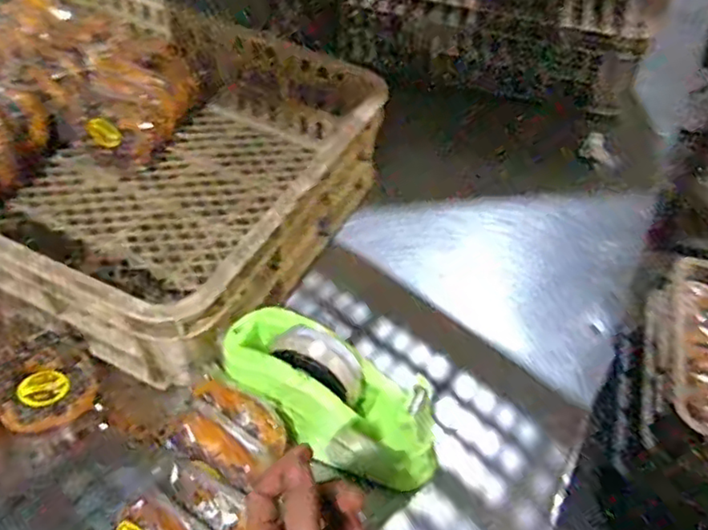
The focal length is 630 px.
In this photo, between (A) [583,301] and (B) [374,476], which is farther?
(A) [583,301]

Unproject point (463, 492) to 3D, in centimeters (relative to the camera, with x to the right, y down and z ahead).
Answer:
(10.0, 20.8, 58.0)

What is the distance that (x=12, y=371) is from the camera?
1.960 feet

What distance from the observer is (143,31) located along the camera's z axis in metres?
0.89

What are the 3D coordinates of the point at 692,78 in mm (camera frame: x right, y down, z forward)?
(772, -426, 1420)

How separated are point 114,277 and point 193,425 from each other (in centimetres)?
26.0

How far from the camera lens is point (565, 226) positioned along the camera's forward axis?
801 mm

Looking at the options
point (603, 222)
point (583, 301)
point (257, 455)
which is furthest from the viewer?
point (603, 222)

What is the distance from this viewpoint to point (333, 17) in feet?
3.13

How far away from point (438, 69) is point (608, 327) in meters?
0.49

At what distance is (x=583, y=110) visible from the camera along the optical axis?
37.14 inches

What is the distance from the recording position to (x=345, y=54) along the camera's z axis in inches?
39.13

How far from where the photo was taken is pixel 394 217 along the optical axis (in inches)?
32.73

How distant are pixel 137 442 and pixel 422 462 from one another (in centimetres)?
26.4

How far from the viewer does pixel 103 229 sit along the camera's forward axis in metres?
0.76

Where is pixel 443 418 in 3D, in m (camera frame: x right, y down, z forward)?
(0.088, 0.151, 0.625)

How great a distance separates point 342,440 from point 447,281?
0.26 meters

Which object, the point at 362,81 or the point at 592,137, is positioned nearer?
the point at 362,81

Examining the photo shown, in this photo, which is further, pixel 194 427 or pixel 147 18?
pixel 147 18

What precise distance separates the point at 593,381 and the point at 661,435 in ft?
2.37

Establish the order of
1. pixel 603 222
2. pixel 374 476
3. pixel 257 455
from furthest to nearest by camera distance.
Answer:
pixel 603 222
pixel 374 476
pixel 257 455

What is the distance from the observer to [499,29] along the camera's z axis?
91.9 centimetres

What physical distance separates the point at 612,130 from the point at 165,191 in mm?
656
